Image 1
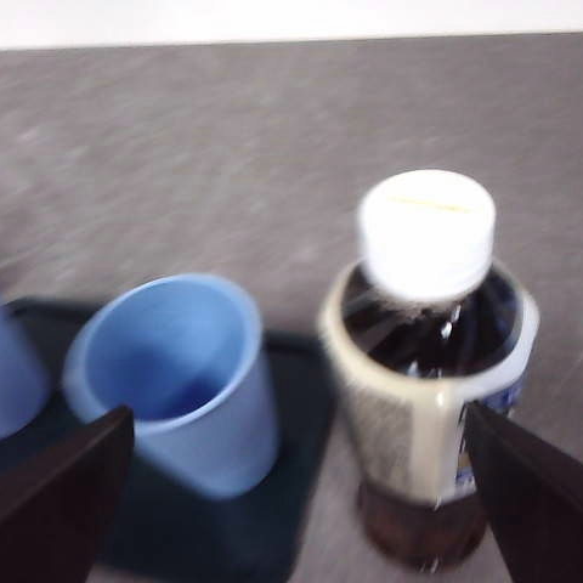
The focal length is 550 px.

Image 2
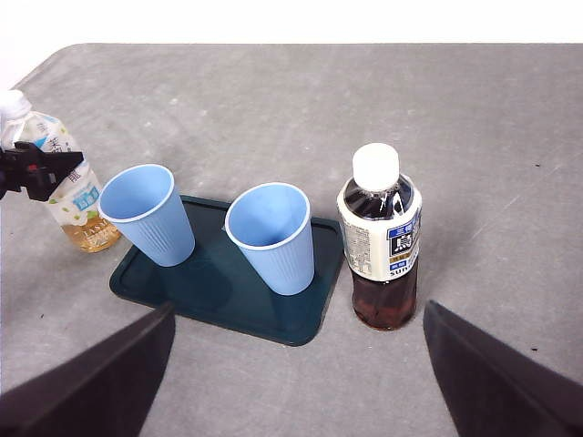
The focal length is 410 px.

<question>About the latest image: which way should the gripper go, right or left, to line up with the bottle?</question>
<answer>right</answer>
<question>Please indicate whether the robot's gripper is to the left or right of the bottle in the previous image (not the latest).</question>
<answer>left</answer>
